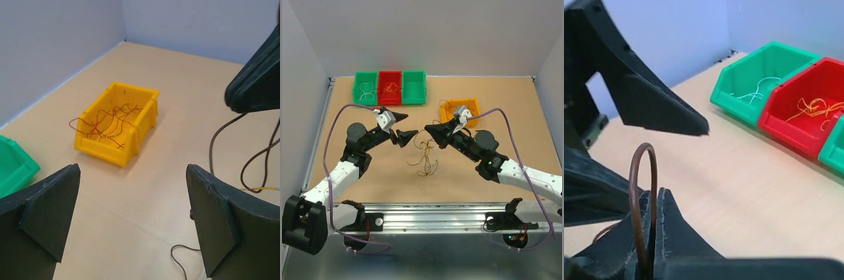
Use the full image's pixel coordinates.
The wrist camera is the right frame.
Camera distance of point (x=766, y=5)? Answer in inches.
Maybe 28.3 in.

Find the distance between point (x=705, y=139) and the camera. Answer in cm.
Approximately 63.2 cm.

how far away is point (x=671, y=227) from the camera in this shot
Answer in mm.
It's 97 mm away.

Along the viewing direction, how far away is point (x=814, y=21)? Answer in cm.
65.3 cm from the camera.

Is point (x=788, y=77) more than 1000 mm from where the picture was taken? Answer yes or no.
No

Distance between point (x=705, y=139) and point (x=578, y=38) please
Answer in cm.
Looks like 42.3 cm.

